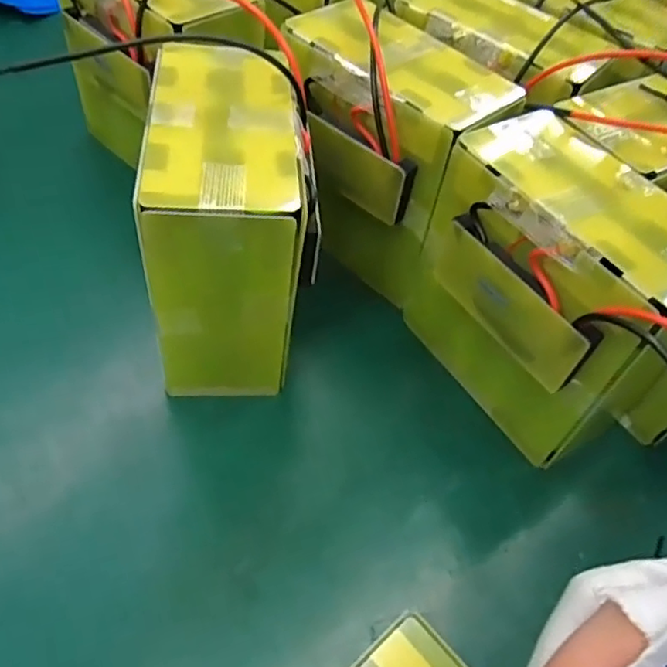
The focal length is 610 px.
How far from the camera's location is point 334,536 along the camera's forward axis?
323 millimetres

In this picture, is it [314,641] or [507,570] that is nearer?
[314,641]

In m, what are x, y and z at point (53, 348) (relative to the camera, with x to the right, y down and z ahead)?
(-0.178, 0.010, 0.384)

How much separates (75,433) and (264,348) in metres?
0.122

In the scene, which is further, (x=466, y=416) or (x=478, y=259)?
(x=466, y=416)

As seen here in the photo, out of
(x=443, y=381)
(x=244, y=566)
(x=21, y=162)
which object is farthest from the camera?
(x=21, y=162)

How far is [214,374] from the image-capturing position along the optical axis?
1.143ft

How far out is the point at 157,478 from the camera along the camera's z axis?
33.9 cm

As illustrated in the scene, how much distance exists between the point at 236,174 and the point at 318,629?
0.718 ft

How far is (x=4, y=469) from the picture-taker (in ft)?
1.071

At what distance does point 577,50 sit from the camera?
1.324 feet

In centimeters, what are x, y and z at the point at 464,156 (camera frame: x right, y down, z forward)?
(6.8, -9.2, 31.6)

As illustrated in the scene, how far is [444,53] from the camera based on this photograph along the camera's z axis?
1.220 ft

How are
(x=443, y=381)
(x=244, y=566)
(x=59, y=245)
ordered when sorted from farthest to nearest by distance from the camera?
(x=59, y=245) → (x=443, y=381) → (x=244, y=566)

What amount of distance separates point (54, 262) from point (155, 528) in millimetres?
216

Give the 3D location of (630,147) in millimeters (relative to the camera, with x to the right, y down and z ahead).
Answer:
(159, -99, 327)

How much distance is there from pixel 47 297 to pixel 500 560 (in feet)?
1.087

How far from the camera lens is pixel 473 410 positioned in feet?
1.270

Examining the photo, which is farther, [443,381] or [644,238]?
[443,381]

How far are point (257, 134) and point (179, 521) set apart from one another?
206 millimetres

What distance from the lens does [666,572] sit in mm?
161

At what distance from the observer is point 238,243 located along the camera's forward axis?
270 millimetres

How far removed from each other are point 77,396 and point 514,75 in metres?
0.337
